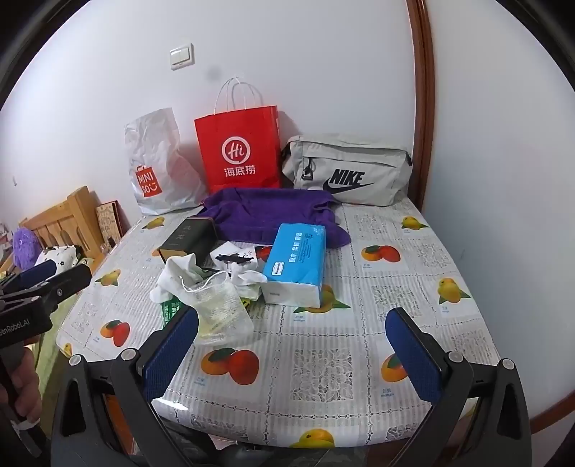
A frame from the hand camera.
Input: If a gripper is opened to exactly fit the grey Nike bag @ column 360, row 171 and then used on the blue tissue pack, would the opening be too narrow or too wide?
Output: too wide
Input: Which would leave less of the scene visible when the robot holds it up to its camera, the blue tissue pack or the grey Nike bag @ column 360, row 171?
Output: the grey Nike bag
